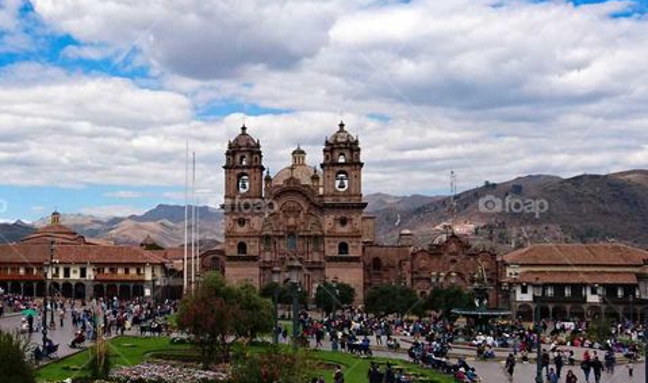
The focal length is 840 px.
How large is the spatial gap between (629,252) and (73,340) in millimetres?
57111

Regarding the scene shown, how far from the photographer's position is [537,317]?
2550 cm

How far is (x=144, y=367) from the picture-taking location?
28.4 m

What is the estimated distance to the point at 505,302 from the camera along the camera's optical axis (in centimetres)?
7927

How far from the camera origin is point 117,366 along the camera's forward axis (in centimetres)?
2928

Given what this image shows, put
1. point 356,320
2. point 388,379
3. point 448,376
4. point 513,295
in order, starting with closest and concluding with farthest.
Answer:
point 388,379 → point 448,376 → point 356,320 → point 513,295

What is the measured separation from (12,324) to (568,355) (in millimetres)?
28997

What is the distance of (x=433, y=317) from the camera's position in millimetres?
62628

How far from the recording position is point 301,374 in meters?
13.7

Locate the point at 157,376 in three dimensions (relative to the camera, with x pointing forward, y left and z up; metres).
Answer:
(26.47, 5.33, -5.94)

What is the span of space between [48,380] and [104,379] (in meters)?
2.10

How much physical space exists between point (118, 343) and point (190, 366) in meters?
10.4

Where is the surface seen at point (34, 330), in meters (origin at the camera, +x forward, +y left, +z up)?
(40.15, 14.29, -6.91)

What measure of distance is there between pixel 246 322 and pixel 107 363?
9.27 meters

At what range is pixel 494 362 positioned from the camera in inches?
1559

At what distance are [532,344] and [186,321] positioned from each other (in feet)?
69.2

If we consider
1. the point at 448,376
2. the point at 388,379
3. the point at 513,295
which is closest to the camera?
the point at 388,379

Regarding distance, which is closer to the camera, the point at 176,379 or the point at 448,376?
the point at 176,379

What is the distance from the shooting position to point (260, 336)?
138 feet

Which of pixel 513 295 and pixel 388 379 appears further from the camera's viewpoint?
pixel 513 295

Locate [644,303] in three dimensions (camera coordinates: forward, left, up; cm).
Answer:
(1323, -471, -167)

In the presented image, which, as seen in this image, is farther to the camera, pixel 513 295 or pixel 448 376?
pixel 513 295

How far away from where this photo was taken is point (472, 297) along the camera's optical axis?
209ft
